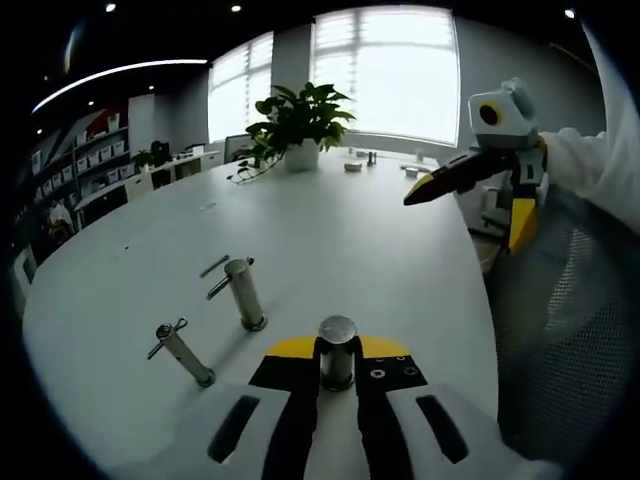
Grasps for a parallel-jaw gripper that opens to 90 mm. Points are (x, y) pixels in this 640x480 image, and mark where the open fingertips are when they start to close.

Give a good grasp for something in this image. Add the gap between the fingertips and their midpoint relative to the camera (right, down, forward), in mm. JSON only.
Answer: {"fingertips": [[205, 330], [261, 278]], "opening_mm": 69, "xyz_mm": [-79, 47, 152]}

